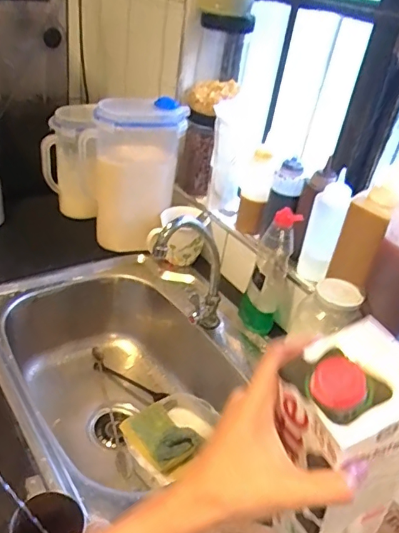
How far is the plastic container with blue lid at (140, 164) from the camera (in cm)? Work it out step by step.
Endpoints: (140, 98), (107, 250)
Physical span ≈ 31.3 cm
Apparent span = √((140 - 107)² + (250 - 98)²) = 156 px
Focal length ≈ 490 px
Distance = focal length × physical span / apparent span = 490 × 31.3 / 156 = 98.3 cm
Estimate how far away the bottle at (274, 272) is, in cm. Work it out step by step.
Endpoints: (290, 209), (251, 331)
Physical span ≈ 22.1 cm
Apparent span = √((290 - 251)² + (331 - 209)²) = 128 px
Distance = focal length × physical span / apparent span = 490 × 22.1 / 128 = 84.6 cm
